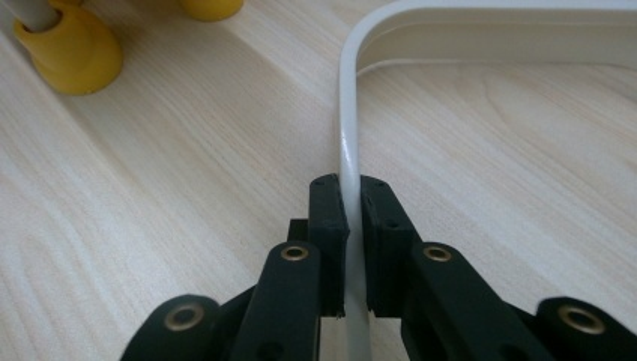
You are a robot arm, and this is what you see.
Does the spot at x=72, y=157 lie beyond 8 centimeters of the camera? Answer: Yes.
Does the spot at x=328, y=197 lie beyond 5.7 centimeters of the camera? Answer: Yes.
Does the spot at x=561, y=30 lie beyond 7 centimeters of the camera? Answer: Yes.
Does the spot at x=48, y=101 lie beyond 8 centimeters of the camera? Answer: Yes.
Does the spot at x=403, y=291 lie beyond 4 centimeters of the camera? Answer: Yes.
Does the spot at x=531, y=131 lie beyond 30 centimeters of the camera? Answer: No.
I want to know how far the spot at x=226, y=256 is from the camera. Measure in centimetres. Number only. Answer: 12.0
